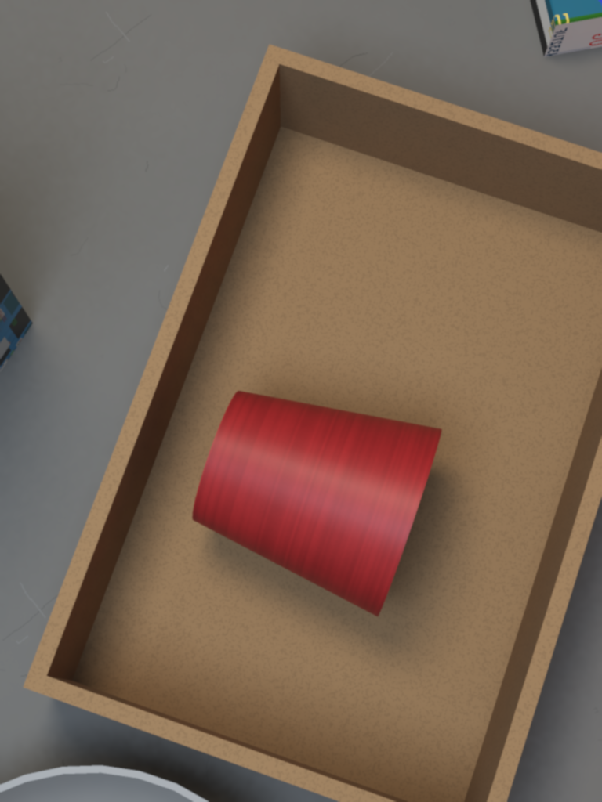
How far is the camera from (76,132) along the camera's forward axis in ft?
2.433

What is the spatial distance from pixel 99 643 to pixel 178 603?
1.57 inches

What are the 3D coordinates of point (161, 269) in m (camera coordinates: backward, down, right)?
(-0.727, -0.064, -0.067)

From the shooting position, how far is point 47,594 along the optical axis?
69.4 cm

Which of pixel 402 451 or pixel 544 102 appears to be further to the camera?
pixel 544 102

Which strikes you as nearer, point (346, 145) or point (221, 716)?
point (221, 716)

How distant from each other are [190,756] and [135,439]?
0.503ft

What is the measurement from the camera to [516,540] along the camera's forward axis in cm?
69.7

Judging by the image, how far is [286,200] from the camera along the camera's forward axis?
2.400ft

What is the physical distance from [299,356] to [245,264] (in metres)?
0.053

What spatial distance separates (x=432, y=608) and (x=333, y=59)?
27.7 cm

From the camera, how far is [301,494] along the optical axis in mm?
622

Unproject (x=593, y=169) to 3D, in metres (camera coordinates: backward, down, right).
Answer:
(-0.662, -0.102, 0.129)

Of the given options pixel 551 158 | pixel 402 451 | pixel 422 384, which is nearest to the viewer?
pixel 402 451

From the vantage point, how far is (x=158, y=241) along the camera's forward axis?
0.730 m

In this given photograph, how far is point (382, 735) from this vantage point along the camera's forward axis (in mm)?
678

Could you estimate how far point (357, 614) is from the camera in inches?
27.15
